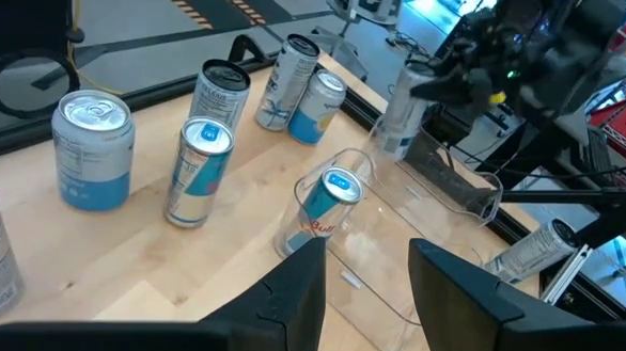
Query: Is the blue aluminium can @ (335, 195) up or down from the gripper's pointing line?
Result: In the gripper frame, the vertical direction toward the blue aluminium can @ (335, 195) is down.
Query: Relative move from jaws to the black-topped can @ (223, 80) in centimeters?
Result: 13.7 centimeters to the left, 4.5 centimeters up and 30.5 centimeters forward.
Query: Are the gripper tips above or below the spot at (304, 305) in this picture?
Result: The gripper tips appear above the spot at (304, 305) in the picture.
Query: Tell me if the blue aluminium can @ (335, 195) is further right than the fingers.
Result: no
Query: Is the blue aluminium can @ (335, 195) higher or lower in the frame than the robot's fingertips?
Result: The blue aluminium can @ (335, 195) is higher in the frame.
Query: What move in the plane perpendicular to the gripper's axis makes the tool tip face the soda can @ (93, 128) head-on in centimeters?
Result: 22.7 centimeters to the left and 0.7 centimeters up, roughly.
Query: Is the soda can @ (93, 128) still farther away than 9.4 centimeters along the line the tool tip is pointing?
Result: yes
